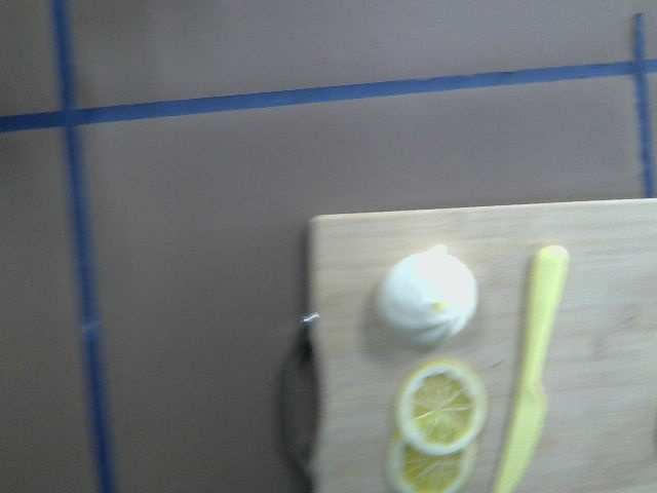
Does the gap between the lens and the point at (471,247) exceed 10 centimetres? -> Yes.
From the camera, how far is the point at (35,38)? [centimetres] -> 30 centimetres.
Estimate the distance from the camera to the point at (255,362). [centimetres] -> 32 centimetres.
